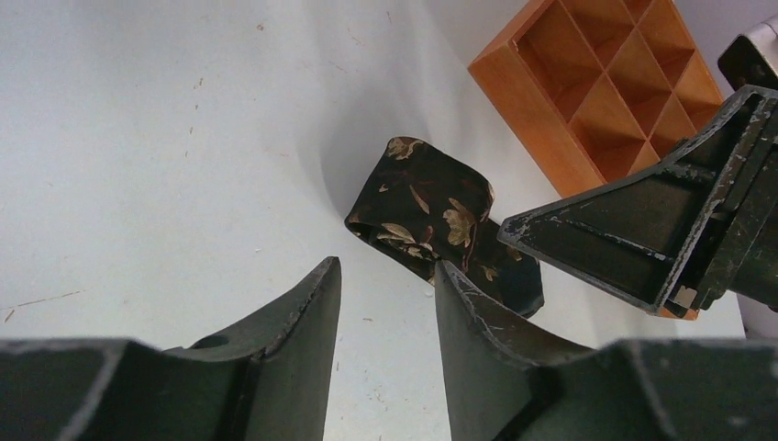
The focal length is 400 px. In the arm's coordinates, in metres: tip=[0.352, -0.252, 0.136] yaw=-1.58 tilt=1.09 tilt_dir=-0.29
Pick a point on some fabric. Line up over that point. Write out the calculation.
Fabric: at (419, 211)
Spot straight below the gripper: (295, 271)
Offset right in the picture ≈ 0.056 m
Offset up in the picture ≈ 0.035 m
Picture right, in the arm's axes = (cos(yaw), sin(yaw)) = (cos(-1.58), sin(-1.58)) = (-0.009, -1.000)
Picture up, in the arm's axes = (-sin(yaw), cos(yaw)) = (1.000, -0.009)
Move = offset right * picture right + offset up * picture up = 0.056 * (-0.009, -1.000) + 0.035 * (1.000, -0.009) = (0.034, -0.056) m
New position = tip + move = (0.352, -0.252) + (0.034, -0.056) = (0.386, -0.308) m
Distance to move = sqrt(0.034^2 + (-0.056)^2) = 0.066 m
Lined up before the move (within 0.02 m)? 0.066 >= 0.02, so no
